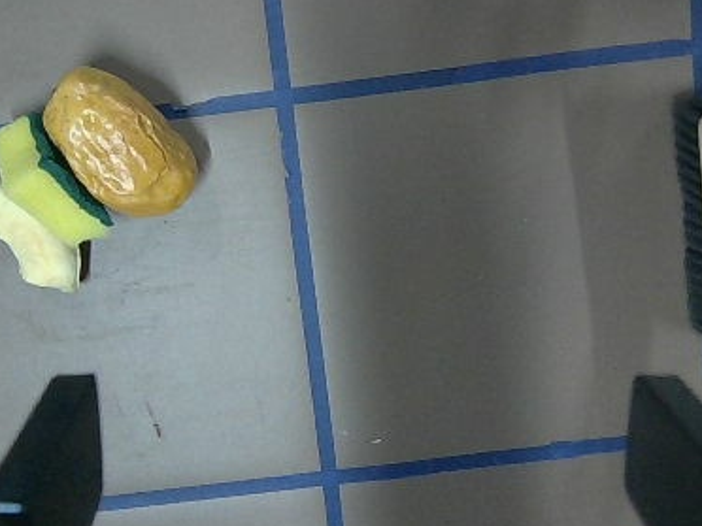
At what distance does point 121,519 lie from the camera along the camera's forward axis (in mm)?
560

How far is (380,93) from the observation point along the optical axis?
502 mm

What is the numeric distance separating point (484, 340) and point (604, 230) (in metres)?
0.096

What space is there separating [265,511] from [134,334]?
0.139 m

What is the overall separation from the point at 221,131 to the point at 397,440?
8.56 inches

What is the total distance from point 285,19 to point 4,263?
0.220m

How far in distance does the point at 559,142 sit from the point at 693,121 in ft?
0.249

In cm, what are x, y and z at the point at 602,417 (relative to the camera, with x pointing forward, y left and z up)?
(55.8, -15.3, -9.3)

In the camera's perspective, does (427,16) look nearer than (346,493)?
Yes

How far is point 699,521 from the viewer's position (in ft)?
0.417

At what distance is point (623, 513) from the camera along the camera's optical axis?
1.885ft

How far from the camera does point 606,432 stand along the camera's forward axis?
56.1 centimetres

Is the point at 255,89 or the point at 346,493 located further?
the point at 346,493

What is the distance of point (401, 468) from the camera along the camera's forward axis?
0.560 meters

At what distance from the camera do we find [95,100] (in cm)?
44.5

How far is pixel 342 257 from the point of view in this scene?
0.525 metres

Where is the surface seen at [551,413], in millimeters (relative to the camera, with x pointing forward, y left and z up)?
(556, -122, -91)

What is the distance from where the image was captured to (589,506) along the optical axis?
57.2 cm

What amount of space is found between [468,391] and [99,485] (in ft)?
1.382

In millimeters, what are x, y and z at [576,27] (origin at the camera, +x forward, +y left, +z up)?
(499, -128, 134)
